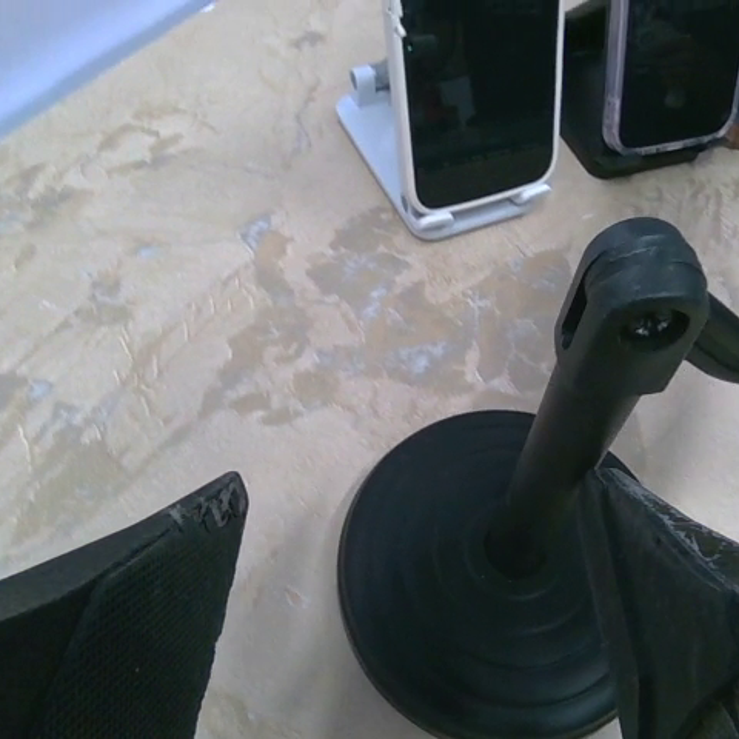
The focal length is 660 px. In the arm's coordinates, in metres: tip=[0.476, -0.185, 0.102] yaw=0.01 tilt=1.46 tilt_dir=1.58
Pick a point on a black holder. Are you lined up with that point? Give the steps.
Black holder: at (491, 596)
Where the gripper would land, going straight down: (420, 592)
Error right in the image: about 0.022 m
Error up in the image: about -0.001 m
Image right, in the arm's axes = (cos(yaw), sin(yaw)) = (cos(0.01), sin(0.01)) = (1.000, 0.010)
Image up, in the arm's axes = (-sin(yaw), cos(yaw)) = (-0.010, 1.000)
Move = error right * image right + error up * image up = 0.022 * (1.000, 0.010) + (-0.001) * (-0.010, 1.000) = (0.022, -0.001) m
Goal = tip + move = (0.476, -0.185) + (0.022, -0.001) = (0.498, -0.186) m
Distance to move = sqrt(0.022^2 + (-0.001)^2) = 0.022 m
Lined up (within 0.02 m)? 0.022 >= 0.02, so no
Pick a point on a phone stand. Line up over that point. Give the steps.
Phone stand: at (365, 111)
Where the gripper would land, going straight down: (420, 592)
Error right in the image: about -0.039 m
Error up in the image: about 0.246 m
Image right, in the arm's axes = (cos(yaw), sin(yaw)) = (cos(0.01), sin(0.01)) = (1.000, 0.010)
Image up, in the arm's axes = (-sin(yaw), cos(yaw)) = (-0.010, 1.000)
Move = error right * image right + error up * image up = -0.039 * (1.000, 0.010) + 0.246 * (-0.010, 1.000) = (-0.041, 0.246) m
Goal = tip + move = (0.476, -0.185) + (-0.041, 0.246) = (0.435, 0.061) m
Distance to move = sqrt((-0.041)^2 + 0.246^2) = 0.249 m
Lined up before the move (within 0.02 m)? 0.249 >= 0.02, so no
